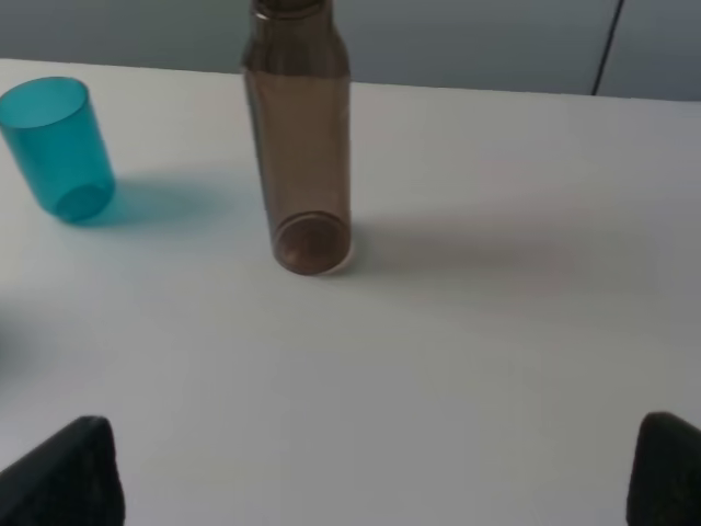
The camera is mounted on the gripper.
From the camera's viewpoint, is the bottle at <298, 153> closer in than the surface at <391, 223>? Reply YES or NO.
YES.
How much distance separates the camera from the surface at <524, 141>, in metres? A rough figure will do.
Looks like 0.59 m.
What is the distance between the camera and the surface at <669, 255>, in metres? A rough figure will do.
It's roughly 0.50 m from the lens.
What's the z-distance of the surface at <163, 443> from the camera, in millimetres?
406 mm.
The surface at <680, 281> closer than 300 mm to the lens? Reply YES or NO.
NO.
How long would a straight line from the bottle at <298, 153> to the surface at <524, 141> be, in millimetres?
I get 268 mm.
